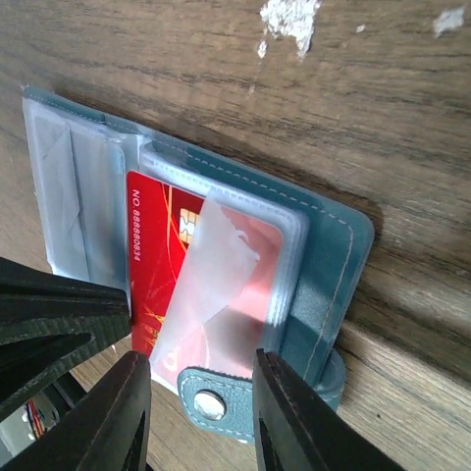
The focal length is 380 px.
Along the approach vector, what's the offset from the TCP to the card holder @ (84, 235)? 7.6 centimetres.
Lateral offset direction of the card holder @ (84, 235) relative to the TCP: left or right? Left.
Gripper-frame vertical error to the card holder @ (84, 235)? 0.2 centimetres up.
